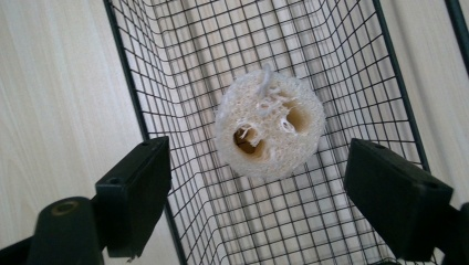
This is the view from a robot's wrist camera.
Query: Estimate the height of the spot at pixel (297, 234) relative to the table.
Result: 0.0 inches
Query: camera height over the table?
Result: 8.4 inches
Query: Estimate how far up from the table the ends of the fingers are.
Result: 4.0 inches
